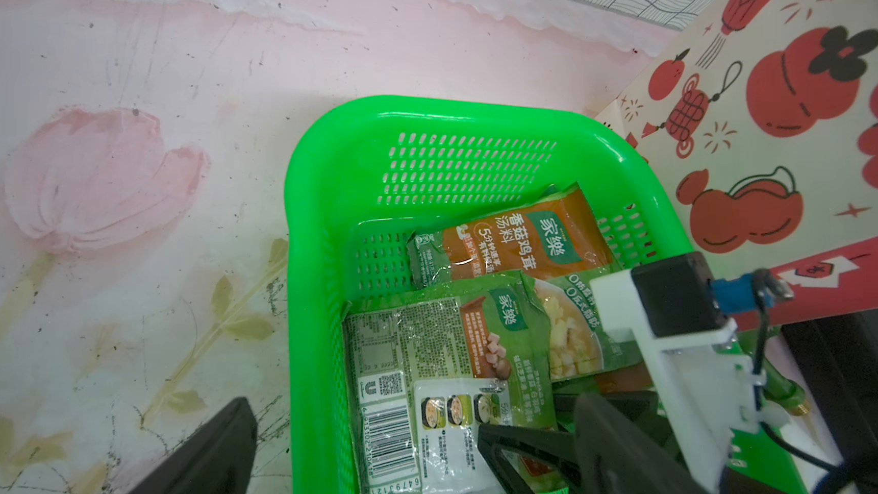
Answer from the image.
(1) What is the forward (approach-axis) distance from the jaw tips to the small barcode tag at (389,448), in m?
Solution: 0.065 m.
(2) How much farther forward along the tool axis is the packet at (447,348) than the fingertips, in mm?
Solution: 107 mm.
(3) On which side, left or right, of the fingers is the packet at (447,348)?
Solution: Right.
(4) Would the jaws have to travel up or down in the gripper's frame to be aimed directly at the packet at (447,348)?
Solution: Down.
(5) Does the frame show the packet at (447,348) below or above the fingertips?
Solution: Above.
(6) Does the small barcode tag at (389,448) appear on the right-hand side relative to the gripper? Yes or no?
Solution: No.
